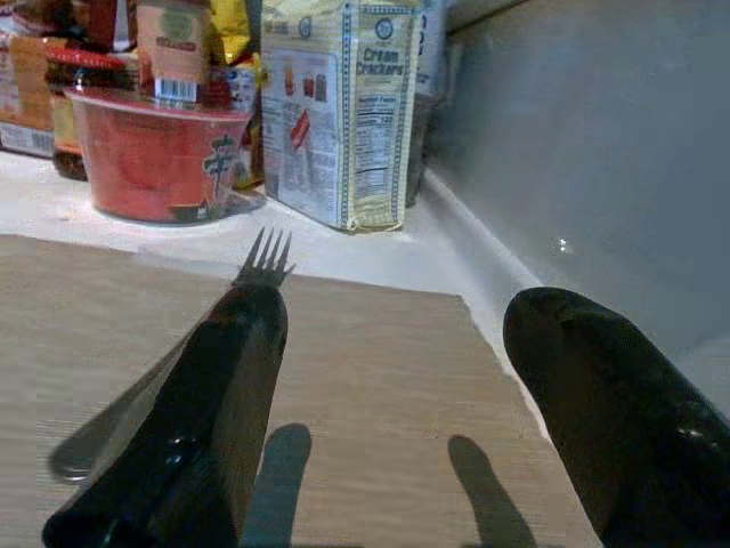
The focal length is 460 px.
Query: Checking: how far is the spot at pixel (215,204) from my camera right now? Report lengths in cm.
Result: The distance between the lens and the spot at pixel (215,204) is 36.7 centimetres.
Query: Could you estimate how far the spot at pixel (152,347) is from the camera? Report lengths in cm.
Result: The z-distance from the camera to the spot at pixel (152,347) is 20.1 centimetres.
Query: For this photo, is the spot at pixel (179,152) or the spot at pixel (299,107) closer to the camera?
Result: The spot at pixel (179,152) and the spot at pixel (299,107) differ in depth, and the closer of them is the spot at pixel (179,152).
